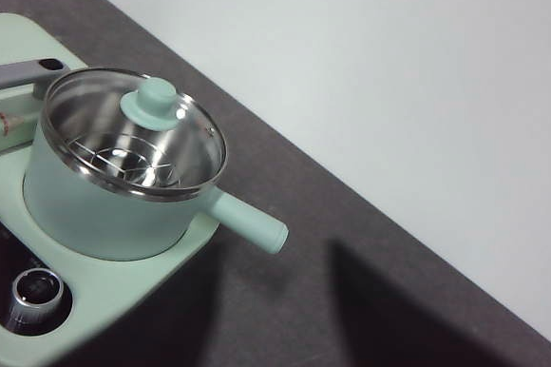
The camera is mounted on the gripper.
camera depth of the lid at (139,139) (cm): 43
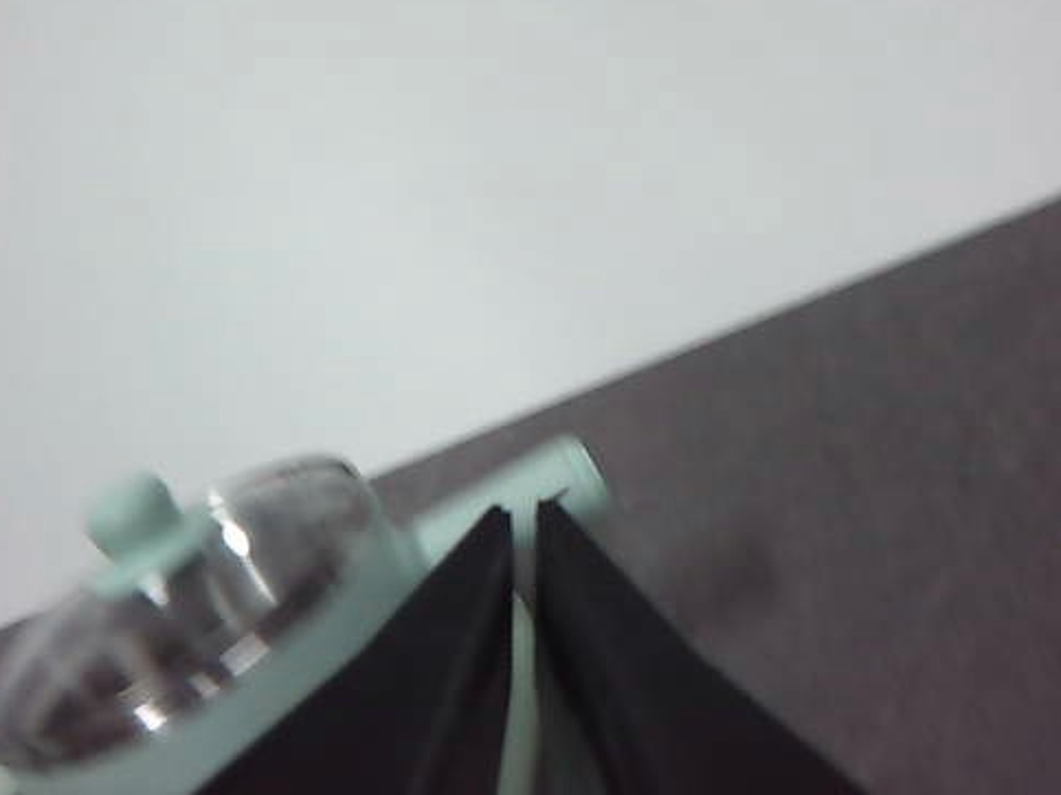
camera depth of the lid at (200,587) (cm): 37
